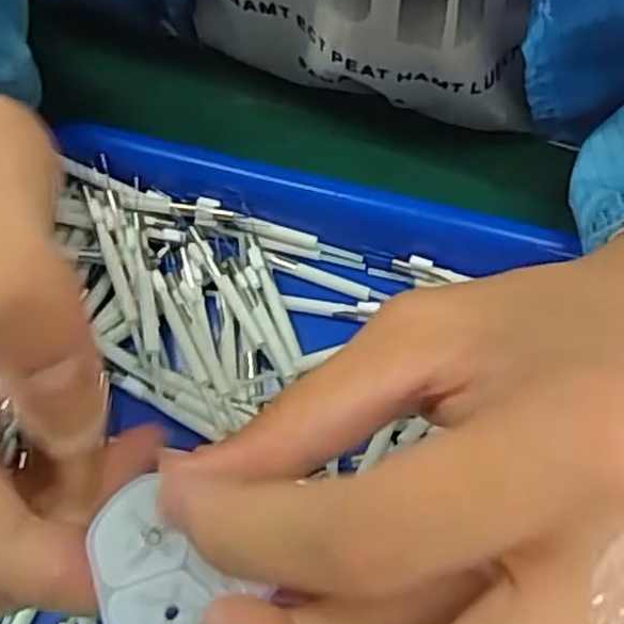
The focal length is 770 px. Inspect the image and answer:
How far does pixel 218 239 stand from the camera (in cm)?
28.4

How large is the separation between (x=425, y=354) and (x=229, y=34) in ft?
0.674

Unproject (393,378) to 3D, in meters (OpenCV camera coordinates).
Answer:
(0.018, 0.014, 0.163)

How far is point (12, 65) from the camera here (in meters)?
0.243

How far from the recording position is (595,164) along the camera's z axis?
250mm

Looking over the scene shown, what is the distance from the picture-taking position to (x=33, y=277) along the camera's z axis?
14.3cm

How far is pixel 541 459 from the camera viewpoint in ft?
0.408

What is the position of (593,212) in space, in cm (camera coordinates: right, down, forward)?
(9.0, -3.2, 23.8)

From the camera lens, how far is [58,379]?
0.494 ft

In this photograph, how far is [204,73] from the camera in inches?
13.49

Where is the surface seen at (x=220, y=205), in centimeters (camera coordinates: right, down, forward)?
(-3.2, -3.9, 28.8)

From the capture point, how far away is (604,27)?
0.795ft

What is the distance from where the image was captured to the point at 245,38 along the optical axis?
30.9cm
